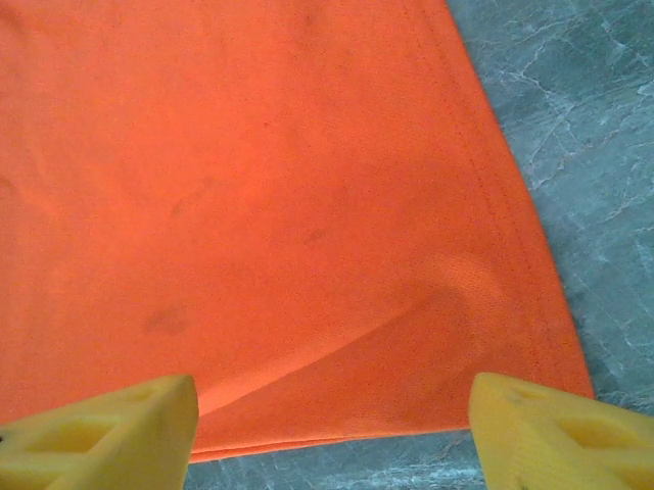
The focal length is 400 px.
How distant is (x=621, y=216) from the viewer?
0.148m

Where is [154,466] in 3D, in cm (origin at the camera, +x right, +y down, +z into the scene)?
(-3.3, 4.2, 7.3)

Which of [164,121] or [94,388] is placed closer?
[164,121]

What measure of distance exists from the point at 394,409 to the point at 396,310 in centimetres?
4.5

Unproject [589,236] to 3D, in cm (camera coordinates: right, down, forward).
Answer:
(9.9, -0.2, 15.2)

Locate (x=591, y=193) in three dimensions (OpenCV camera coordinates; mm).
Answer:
(100, -19, 153)

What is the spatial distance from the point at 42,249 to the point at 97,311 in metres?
0.079

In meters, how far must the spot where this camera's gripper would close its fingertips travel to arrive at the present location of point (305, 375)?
0.115

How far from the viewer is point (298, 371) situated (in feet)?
0.673

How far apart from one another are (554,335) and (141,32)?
0.968ft

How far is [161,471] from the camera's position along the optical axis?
0.076 m

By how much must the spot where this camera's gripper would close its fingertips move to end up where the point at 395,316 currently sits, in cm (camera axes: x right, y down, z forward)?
(2.9, -0.1, 8.9)

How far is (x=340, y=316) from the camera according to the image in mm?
196

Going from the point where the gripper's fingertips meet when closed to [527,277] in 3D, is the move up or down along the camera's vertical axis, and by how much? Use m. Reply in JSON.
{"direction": "up", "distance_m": 0.021}

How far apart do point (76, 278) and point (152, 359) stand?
0.306 feet

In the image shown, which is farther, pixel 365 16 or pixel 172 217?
pixel 172 217

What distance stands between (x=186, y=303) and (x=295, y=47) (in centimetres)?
15.9

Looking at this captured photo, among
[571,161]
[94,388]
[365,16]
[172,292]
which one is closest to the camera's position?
[571,161]

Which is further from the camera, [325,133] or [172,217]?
[172,217]

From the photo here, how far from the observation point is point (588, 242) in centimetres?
15.3

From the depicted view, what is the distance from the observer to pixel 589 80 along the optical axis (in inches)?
6.03

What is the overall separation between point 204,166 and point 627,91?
206 millimetres

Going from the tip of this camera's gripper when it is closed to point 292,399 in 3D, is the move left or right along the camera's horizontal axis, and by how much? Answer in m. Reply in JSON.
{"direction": "left", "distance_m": 0.020}

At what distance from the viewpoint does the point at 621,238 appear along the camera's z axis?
14.8 centimetres

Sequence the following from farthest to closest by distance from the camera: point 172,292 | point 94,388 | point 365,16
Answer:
point 94,388 > point 172,292 > point 365,16

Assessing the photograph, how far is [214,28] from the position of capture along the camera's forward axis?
235 millimetres

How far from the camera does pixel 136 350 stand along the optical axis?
10.15 inches
